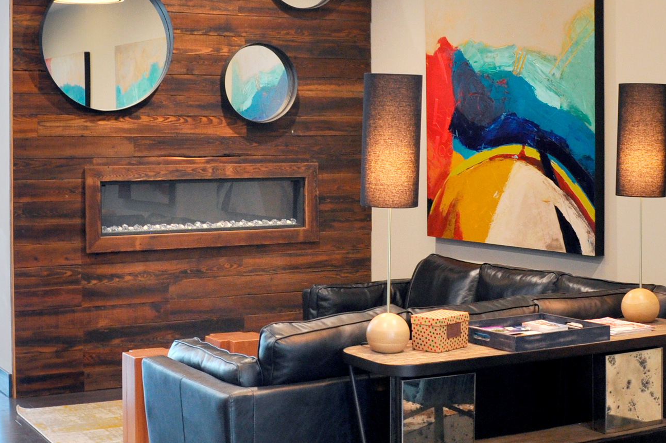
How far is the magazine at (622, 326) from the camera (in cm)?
412.9
